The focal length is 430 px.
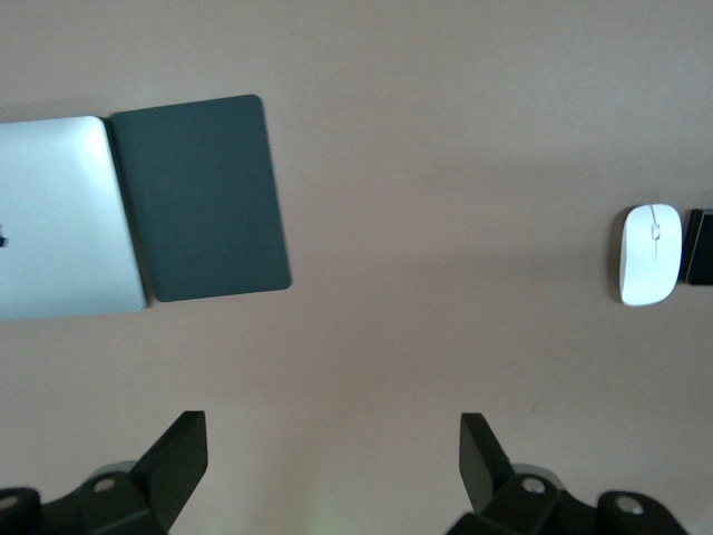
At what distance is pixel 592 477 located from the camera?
56.3cm

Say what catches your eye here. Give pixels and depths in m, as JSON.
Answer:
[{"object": "mouse", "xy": [652, 252], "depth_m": 0.452}]

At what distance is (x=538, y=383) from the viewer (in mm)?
525

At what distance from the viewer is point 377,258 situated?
481mm

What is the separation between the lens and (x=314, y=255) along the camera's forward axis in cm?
48.1

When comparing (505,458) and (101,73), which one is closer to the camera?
(505,458)

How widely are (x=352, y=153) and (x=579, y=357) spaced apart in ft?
1.177

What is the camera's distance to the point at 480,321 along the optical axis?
0.502 m

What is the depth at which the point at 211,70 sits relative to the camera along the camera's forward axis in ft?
1.401

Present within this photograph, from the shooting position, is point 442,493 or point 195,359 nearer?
point 195,359

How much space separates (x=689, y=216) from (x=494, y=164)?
224 millimetres

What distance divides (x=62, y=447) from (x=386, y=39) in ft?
2.063

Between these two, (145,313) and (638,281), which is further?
(145,313)

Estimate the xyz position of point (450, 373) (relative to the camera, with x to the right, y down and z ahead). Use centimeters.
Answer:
(10.9, 12.3, 52.2)

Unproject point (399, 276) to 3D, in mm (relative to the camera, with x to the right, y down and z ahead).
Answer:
(44, 5, 487)

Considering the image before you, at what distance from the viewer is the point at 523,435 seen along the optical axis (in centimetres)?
54.6

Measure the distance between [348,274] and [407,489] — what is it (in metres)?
0.308

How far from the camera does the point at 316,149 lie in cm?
44.8
